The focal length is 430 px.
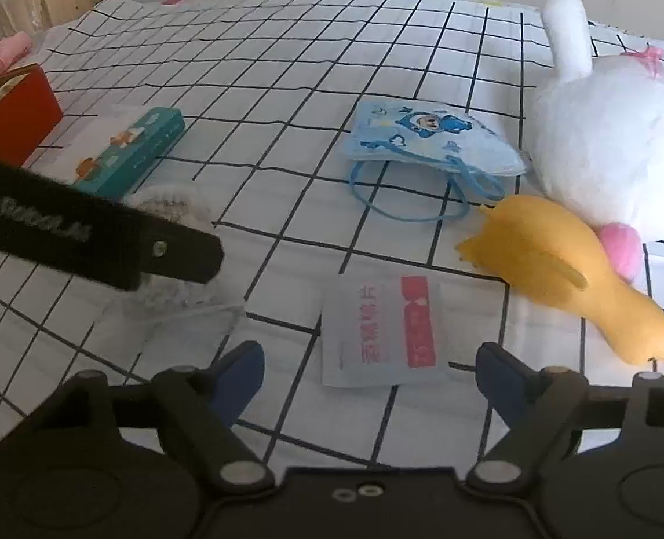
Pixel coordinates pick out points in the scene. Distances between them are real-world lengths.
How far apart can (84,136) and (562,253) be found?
1.045 feet

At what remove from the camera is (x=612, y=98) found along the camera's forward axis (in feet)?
0.482

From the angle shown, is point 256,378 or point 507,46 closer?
point 256,378

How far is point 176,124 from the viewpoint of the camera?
28.1 centimetres

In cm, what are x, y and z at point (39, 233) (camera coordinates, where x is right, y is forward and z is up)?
(-7.4, 9.0, 0.8)

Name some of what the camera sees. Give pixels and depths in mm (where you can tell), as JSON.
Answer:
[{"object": "yellow rubber chicken", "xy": [566, 271], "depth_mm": 152}, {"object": "white plush rabbit", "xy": [619, 142], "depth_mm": 149}, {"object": "checked tablecloth", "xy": [265, 45], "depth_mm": 371}, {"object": "red bin", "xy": [11, 114]}, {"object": "blue cartoon pouch", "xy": [428, 138], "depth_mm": 241}]

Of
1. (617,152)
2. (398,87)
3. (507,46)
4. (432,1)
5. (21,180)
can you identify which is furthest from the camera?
(432,1)

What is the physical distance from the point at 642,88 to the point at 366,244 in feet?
0.496

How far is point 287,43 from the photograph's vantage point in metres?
0.367

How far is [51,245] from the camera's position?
0.093 m

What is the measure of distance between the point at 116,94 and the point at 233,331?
311 millimetres

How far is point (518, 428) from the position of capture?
6.7 centimetres

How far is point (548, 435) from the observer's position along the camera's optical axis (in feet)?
0.209

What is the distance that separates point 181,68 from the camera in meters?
0.367

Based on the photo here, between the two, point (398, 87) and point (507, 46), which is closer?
point (398, 87)

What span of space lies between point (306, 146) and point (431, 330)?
0.151m

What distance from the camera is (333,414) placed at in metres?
0.160

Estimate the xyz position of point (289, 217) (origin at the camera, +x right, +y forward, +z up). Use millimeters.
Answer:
(-22, 226, 27)
